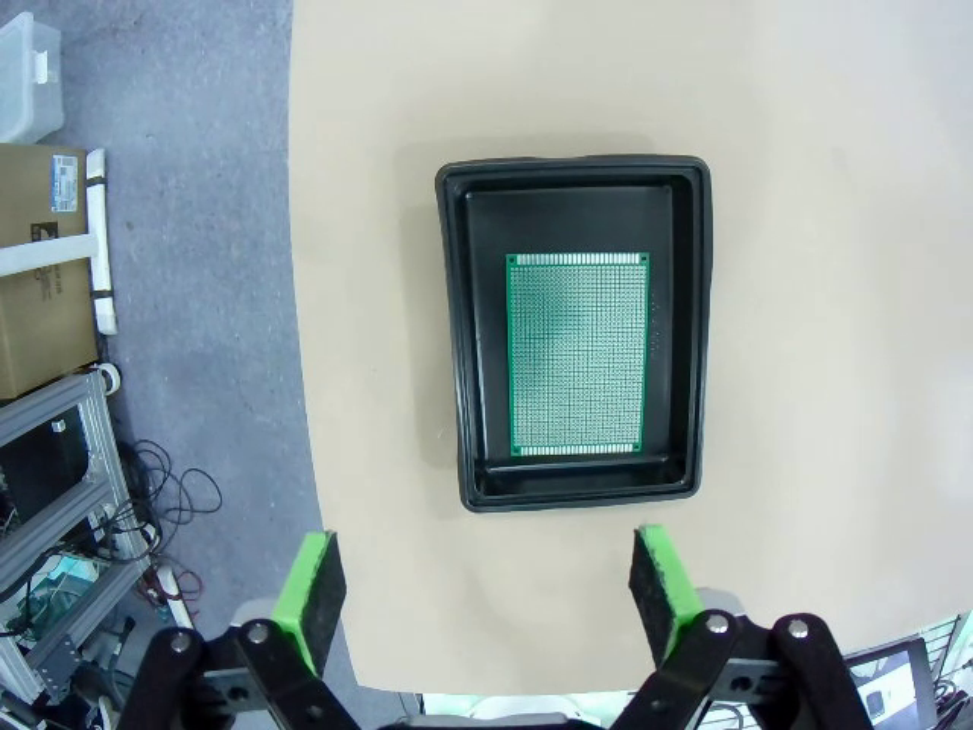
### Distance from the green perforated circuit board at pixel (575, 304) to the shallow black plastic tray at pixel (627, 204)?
0.063 m

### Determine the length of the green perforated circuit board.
0.118 m

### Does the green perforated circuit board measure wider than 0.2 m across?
no

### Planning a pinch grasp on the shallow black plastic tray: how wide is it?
0.135 m

